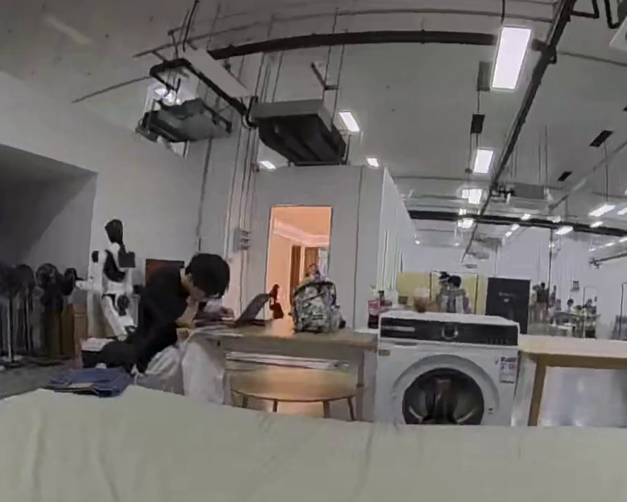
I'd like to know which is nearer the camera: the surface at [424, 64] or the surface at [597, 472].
The surface at [597, 472].
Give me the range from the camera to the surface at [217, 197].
22.5 ft.
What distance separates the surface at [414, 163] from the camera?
29.7 ft.
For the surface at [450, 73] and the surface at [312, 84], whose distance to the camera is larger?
The surface at [312, 84].
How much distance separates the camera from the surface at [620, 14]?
8.0 ft.
